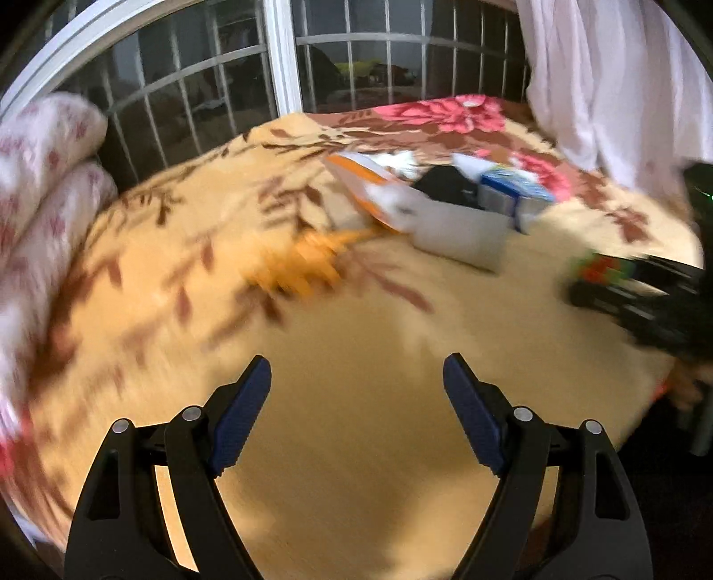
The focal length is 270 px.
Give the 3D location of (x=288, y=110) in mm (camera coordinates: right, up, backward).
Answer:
(-150, 388, -488)

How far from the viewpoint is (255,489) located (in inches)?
3.90

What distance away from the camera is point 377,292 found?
0.20 metres

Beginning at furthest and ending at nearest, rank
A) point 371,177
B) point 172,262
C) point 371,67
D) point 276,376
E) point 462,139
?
point 371,67 > point 462,139 > point 172,262 > point 371,177 > point 276,376

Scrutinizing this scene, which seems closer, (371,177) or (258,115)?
(371,177)

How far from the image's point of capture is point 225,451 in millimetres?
65

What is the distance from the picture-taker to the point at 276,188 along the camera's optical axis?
0.32 meters

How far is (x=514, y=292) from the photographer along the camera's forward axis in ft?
0.59

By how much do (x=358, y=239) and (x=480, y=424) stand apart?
0.20m

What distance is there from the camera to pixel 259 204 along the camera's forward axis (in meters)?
0.29

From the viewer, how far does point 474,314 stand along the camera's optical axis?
169 mm

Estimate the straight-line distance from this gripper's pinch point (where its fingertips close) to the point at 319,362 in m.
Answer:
0.03

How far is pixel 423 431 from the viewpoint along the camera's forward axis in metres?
0.12

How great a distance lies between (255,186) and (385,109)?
412 millimetres

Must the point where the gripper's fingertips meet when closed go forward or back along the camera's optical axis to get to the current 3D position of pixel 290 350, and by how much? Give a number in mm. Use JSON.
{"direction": "forward", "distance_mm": 31}

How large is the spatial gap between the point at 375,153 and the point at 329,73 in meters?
0.39

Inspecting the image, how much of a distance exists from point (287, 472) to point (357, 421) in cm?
4.4

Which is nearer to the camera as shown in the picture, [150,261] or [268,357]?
[268,357]

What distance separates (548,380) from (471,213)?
0.14 metres

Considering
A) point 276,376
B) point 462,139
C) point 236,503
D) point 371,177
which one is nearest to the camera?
point 236,503

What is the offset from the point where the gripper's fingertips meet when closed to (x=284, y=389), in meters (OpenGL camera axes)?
(-0.041, -0.020, -0.011)

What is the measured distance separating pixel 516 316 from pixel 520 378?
0.05 meters

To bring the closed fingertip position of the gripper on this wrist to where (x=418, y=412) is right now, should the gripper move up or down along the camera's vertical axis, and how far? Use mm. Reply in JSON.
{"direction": "down", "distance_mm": 26}

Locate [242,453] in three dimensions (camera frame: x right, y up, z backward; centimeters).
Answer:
(-5.9, -8.2, -11.2)

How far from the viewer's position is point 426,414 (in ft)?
0.41

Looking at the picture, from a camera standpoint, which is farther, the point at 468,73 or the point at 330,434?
the point at 468,73

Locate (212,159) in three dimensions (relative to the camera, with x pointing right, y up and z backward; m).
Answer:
(-0.279, 0.249, -0.428)
